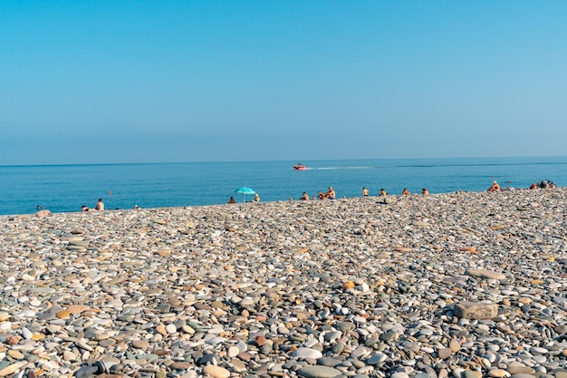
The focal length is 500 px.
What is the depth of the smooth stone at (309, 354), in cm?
555.9
